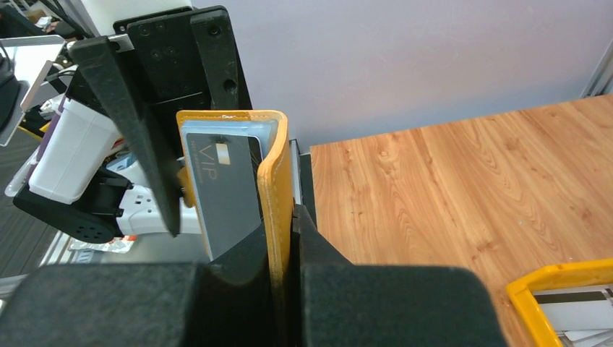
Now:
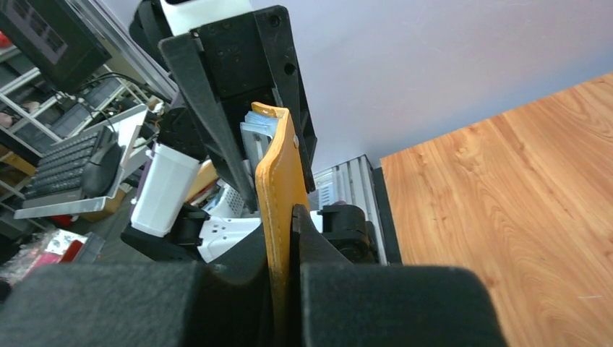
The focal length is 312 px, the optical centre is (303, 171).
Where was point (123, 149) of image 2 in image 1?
[22, 85]
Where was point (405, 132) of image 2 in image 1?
[337, 126]
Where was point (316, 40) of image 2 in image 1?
[274, 17]
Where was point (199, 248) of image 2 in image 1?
[118, 219]
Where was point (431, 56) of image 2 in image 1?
[376, 63]
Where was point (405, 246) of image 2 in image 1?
[323, 234]
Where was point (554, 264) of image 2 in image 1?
[438, 262]
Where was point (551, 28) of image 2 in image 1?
[471, 66]
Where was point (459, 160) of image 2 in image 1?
[380, 162]
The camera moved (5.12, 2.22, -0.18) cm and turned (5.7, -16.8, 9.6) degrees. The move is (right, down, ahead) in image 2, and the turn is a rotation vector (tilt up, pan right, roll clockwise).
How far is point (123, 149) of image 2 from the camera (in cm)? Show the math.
In image 1: (22, 85)
Lens distortion: small
Without the rotation = (22, 85) rotated by (-5.7, 16.8, -9.6) degrees = (153, 162)
Parallax in x = 153 - 123 = 30 px
Pixels from centre = 153 - 303 = -150 px
Depth = (focal length * move right - pixels from centre * move ahead) / parallax = (312 * 5.12 - (-150) * (-0.18)) / 30 = (1597.44 - 27) / 30 = 1570.44 / 30 = 52.3 cm
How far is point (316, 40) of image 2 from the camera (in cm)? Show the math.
In image 1: (274, 17)
Lens distortion: small
Without the rotation = (274, 17) rotated by (-5.7, 16.8, -9.6) degrees = (343, 52)
Parallax in x = 343 - 316 = 27 px
Pixels from centre = 343 - 303 = 40 px
Depth = (focal length * move right - pixels from centre * move ahead) / parallax = (312 * 5.12 - 40 * (-0.18)) / 27 = (1597.44 - (-7.2)) / 27 = 1604.64 / 27 = 59.4 cm
